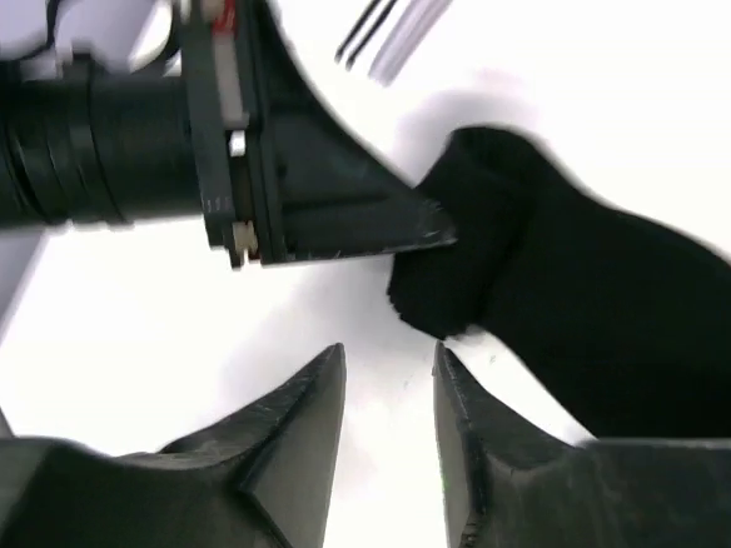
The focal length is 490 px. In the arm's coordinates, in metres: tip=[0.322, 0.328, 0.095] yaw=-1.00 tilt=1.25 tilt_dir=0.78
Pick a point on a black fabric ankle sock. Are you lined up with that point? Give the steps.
Black fabric ankle sock: at (650, 338)
Where the gripper would land if it went straight down: (497, 389)
Error right in the image ~ 0.064 m
Error up in the image ~ 0.015 m
Image right, in the arm's axes = (cos(yaw), sin(yaw)) = (cos(-1.00), sin(-1.00)) = (0.540, -0.841)
Image up, in the arm's axes = (-sin(yaw), cos(yaw)) = (0.841, 0.540)
Move = error right * image right + error up * image up = 0.064 * (0.540, -0.841) + 0.015 * (0.841, 0.540) = (0.047, -0.046) m
Goal = tip + move = (0.322, 0.328) + (0.047, -0.046) = (0.369, 0.282) m
Length of the move = sqrt(0.047**2 + (-0.046)**2) = 0.066 m
Lined up (within 0.02 m)? 0.066 >= 0.02, so no
